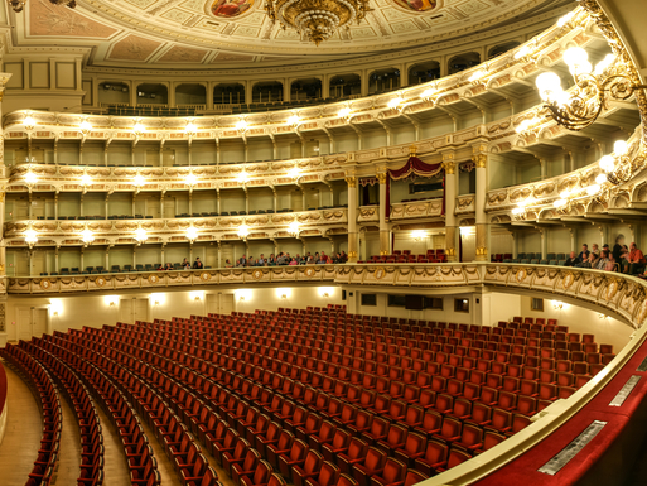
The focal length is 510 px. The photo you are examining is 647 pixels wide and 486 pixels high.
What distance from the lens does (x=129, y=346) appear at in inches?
467

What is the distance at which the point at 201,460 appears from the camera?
205 inches

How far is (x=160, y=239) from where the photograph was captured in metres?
19.2

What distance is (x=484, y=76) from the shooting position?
15581 millimetres

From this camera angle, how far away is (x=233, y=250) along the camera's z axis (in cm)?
2068

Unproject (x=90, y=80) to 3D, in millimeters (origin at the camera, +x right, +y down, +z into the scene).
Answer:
(-9719, -6777, 20808)

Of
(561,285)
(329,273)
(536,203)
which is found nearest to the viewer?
(561,285)

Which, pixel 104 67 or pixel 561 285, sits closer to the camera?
pixel 561 285

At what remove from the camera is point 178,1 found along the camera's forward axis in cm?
1646

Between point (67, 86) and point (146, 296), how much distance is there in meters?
8.92

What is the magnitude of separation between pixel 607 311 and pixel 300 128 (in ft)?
45.8

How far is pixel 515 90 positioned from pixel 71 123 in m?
15.4

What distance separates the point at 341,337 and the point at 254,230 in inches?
385

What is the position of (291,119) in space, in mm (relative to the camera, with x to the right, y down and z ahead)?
(-1230, -4798, 19657)

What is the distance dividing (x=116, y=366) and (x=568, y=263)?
9548mm

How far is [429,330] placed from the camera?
1108 cm

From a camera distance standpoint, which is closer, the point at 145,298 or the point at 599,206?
the point at 599,206

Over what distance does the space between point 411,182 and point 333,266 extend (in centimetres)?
457

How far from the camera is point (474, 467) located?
1.29m

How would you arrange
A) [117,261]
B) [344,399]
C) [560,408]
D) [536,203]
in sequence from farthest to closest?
[117,261] > [536,203] > [344,399] > [560,408]

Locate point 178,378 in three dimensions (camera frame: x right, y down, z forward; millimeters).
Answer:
(-2656, 2469, 9197)

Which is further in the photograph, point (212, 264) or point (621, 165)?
point (212, 264)

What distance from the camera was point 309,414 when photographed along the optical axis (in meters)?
6.32
